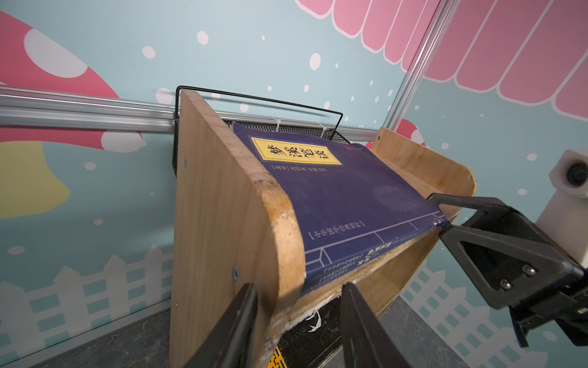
Question: how should the end effector move to reach the yellow title label @ (296, 152), relative to itself
In m, please. Leave out the unit. Positive means right and up and forward.
Answer: (+0.002, +0.018, +0.130)

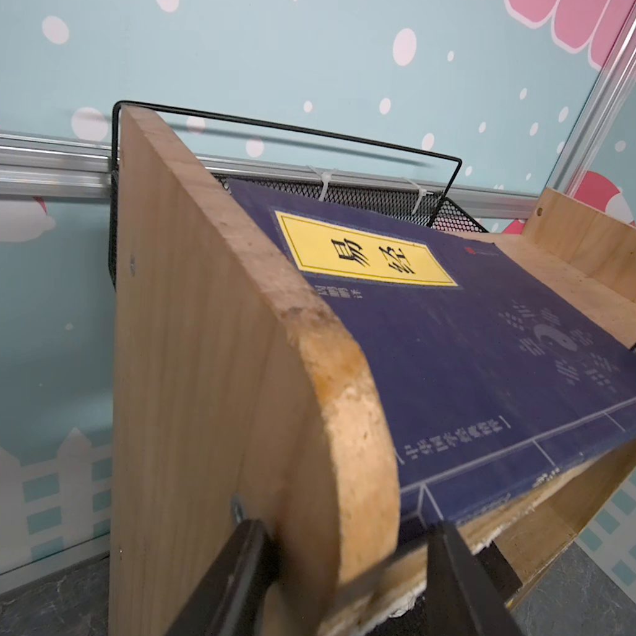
Question: how should the end effector move to reach the yellow label @ (365, 251), relative to itself
In m, please. Leave out the unit. Count right and up and forward as positive.
Answer: (+0.011, +0.027, +0.115)

